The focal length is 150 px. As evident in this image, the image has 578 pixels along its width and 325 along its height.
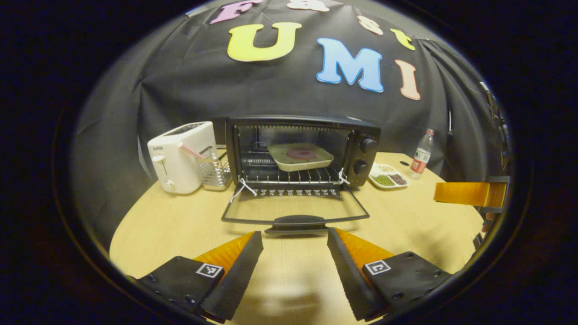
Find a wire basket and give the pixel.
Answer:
(215, 168)

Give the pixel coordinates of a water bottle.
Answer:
[422, 153]

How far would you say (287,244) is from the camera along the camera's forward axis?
22.3cm

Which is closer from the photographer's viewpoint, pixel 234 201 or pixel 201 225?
pixel 201 225

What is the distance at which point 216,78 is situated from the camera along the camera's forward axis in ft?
1.563

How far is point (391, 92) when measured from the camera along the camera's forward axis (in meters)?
0.535

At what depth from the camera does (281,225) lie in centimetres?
21.9

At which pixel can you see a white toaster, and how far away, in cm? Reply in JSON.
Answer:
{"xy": [180, 156], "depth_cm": 28.4}

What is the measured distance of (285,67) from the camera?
19.59 inches

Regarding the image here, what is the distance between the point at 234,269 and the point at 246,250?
0.028 m

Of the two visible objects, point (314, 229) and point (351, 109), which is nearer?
point (314, 229)

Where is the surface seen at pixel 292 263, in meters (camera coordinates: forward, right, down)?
(0.185, 0.004, 0.183)

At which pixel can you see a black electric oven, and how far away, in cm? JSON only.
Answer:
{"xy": [367, 131], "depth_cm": 29.2}

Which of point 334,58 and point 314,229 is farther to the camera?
point 334,58

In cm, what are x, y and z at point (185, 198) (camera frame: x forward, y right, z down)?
(32.2, -28.5, 10.9)

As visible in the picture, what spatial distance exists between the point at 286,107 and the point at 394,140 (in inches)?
23.14

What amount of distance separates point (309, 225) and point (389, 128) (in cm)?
69.6

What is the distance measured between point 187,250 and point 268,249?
162 millimetres

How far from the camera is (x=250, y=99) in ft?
1.777

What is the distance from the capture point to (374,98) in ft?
1.818

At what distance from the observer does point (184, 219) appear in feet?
0.822
